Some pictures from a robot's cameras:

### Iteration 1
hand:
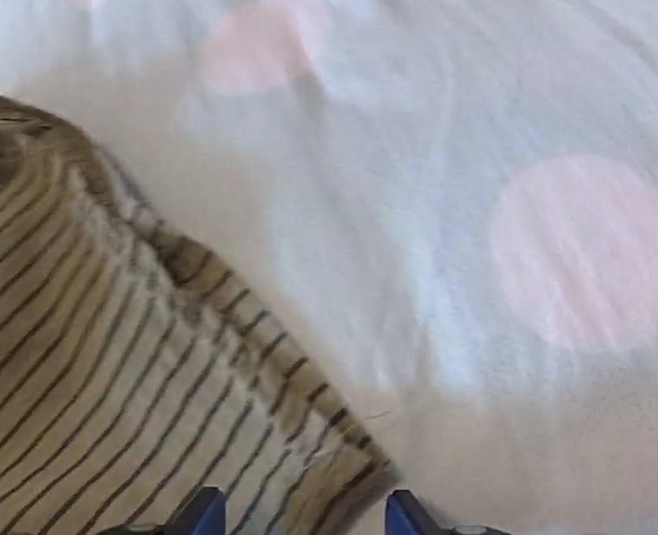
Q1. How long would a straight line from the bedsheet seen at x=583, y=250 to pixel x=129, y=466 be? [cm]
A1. 15.3


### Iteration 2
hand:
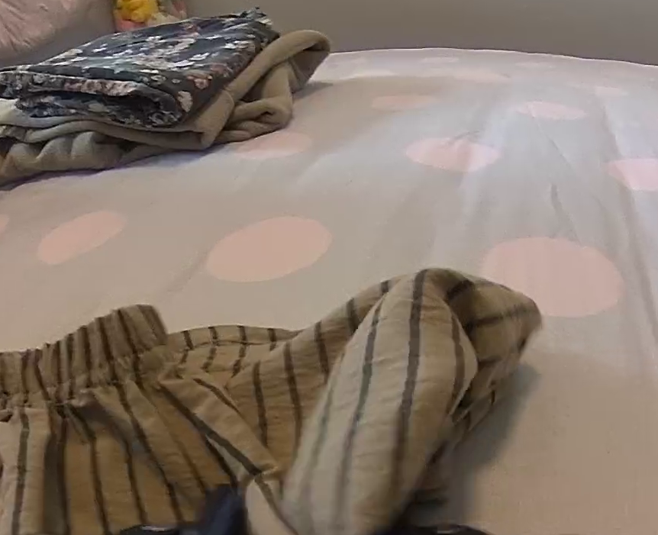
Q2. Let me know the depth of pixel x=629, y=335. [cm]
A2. 20.7

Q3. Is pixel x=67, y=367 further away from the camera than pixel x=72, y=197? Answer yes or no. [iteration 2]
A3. No

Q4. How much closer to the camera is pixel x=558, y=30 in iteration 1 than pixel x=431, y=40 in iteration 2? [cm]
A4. 146.0

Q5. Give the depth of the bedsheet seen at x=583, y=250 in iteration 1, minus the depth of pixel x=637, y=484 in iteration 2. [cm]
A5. 2.5

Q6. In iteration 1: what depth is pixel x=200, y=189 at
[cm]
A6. 22.5

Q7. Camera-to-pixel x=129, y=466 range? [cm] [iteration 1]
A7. 15.3

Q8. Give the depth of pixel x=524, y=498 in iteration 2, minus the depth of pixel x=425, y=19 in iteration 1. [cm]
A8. -8.0

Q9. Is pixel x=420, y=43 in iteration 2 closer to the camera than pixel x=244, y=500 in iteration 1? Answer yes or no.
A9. No

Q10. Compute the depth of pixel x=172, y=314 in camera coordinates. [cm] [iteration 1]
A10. 18.0

